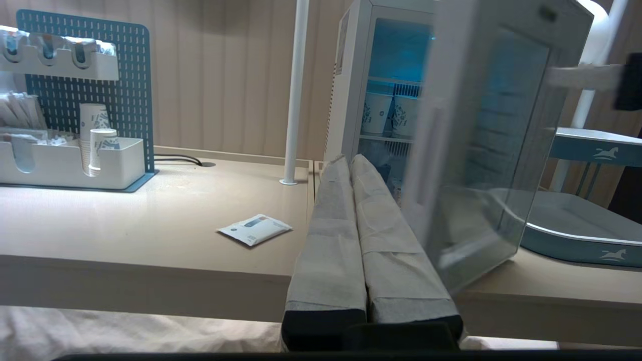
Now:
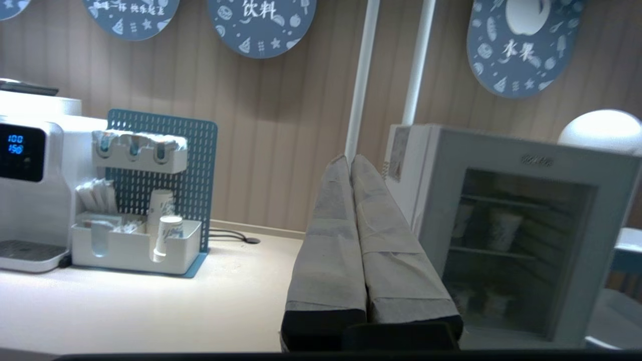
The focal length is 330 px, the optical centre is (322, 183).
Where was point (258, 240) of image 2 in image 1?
[212, 164]
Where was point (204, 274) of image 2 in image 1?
[149, 189]
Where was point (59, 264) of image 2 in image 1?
out of view
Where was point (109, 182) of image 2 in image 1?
[32, 96]
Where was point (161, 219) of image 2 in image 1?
[92, 131]
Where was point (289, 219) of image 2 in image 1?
[247, 143]
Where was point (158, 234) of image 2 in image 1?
[91, 147]
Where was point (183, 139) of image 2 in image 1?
[110, 45]
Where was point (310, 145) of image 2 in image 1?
[263, 60]
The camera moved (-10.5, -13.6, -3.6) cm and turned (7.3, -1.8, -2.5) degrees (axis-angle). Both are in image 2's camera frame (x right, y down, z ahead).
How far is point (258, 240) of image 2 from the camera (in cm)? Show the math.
Same point in image 1: (212, 164)
Lens distortion: small
Corrected for the turn = (212, 164) rotated by (-7.3, 1.8, 2.5) degrees = (223, 202)
Shift in y = 202 - 240 = -38 px
Pixels from centre = 202 - 183 = 19 px
Depth = (focal length * move down - pixels from centre * move ahead) / shift = (330 * (-13.6) - 19 * (-3.6)) / (-38) = (-4488 - (-68.4)) / (-38) = -4419.6 / (-38) = 116.3 cm
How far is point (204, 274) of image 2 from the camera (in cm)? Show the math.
Same point in image 1: (149, 189)
Lens distortion: small
Corrected for the turn = (149, 189) rotated by (-7.3, 1.8, 2.5) degrees = (160, 224)
Shift in y = 224 - 274 = -50 px
Pixels from centre = 224 - 183 = 41 px
Depth = (focal length * move down - pixels from centre * move ahead) / shift = (330 * (-13.6) - 41 * (-3.6)) / (-50) = (-4488 - (-147.6)) / (-50) = -4340.4 / (-50) = 86.8 cm
